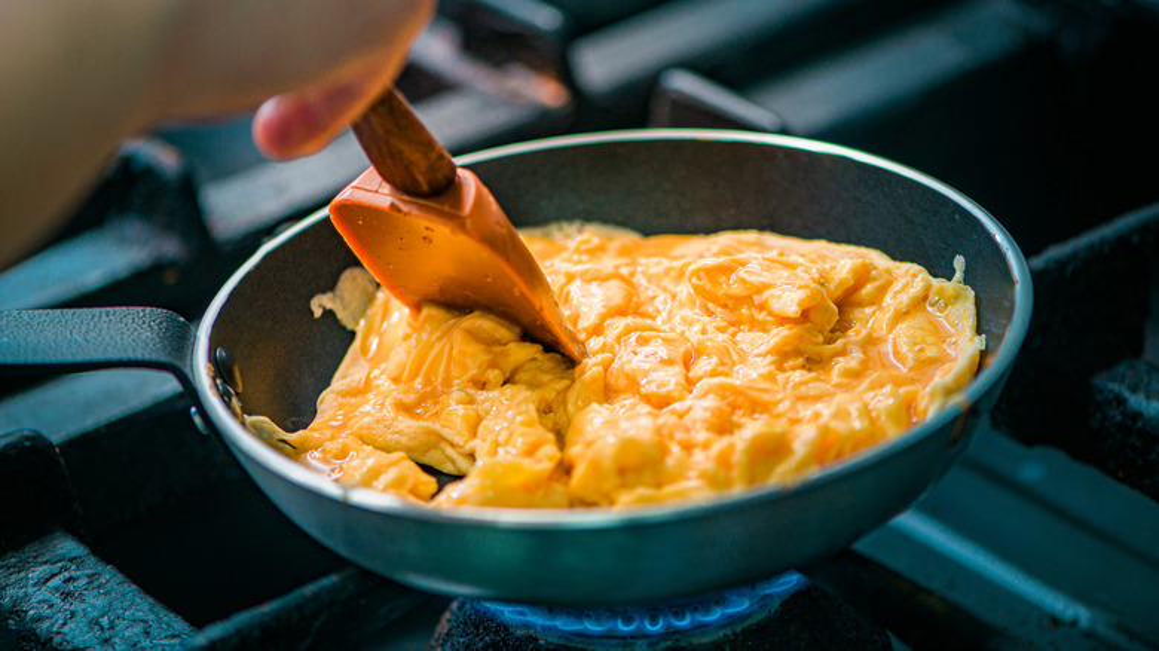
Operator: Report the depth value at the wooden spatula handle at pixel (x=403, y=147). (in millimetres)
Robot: approx. 335 mm
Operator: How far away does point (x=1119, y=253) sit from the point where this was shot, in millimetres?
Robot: approx. 403 mm
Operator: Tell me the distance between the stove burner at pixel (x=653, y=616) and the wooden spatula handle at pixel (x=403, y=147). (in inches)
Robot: approx. 5.6 in
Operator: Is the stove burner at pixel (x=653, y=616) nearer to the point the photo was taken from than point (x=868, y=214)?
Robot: yes
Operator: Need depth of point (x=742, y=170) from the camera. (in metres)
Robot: approx. 0.432 m
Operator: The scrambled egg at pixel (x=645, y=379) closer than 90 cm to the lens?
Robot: yes
